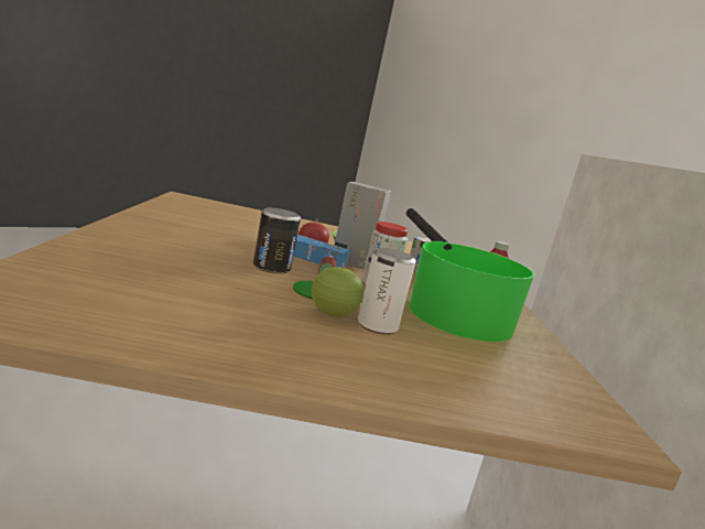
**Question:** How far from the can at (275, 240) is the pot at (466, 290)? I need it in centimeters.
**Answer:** 35.2 centimetres

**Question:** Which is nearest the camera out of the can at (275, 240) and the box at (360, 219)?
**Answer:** the can

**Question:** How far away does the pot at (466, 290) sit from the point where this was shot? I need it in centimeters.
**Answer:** 85.1 centimetres

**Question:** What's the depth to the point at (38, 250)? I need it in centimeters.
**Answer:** 83.5 centimetres

